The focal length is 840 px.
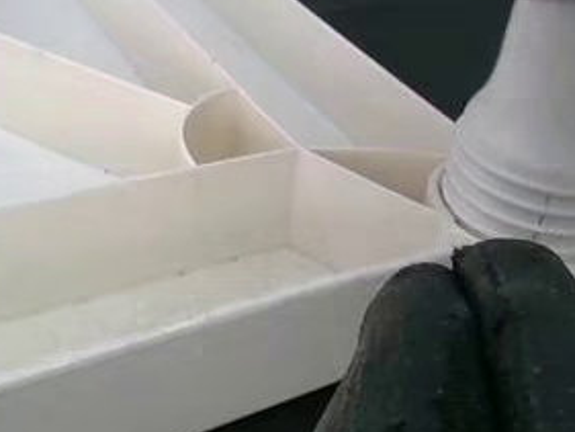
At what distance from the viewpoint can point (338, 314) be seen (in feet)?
0.609

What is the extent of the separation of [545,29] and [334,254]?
84mm

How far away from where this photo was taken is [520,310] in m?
0.076

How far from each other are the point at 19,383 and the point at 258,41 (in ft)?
0.692

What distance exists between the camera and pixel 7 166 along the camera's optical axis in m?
0.259

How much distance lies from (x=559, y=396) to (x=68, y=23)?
317 mm

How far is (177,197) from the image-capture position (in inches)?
8.53

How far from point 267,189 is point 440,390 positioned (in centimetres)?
16.3

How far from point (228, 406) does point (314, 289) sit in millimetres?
33

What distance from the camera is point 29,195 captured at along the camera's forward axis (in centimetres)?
24.7

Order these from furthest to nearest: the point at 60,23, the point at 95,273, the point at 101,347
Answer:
the point at 60,23 > the point at 95,273 > the point at 101,347

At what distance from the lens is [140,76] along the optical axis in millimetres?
313

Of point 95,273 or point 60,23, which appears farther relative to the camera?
point 60,23

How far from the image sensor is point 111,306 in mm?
216

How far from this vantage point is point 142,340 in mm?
163

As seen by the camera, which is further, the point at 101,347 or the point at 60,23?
the point at 60,23

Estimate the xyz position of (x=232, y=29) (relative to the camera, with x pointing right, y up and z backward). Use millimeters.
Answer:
(-24, 78, -353)

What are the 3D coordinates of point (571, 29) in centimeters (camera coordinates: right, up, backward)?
(6.3, 4.2, -17.9)

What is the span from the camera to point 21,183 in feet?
0.827

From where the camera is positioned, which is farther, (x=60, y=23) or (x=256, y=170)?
(x=60, y=23)

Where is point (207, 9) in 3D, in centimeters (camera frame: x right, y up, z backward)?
(-3.5, 9.0, -36.8)

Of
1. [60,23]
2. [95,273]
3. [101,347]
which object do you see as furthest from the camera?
[60,23]
